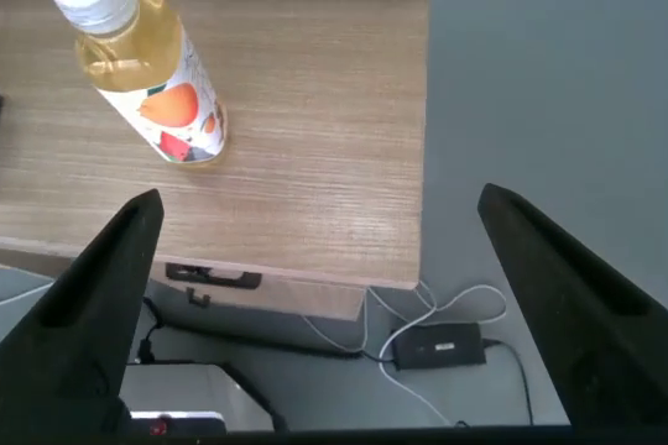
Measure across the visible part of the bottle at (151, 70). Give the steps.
Physical span ~ 6.7 cm
Edges: (102, 96), (193, 50)
Apparent span = sqrt((193 - 102)**2 + (96 - 50)**2) = 102 px
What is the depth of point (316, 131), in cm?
37.3
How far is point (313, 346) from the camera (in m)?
1.00
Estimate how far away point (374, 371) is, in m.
0.97
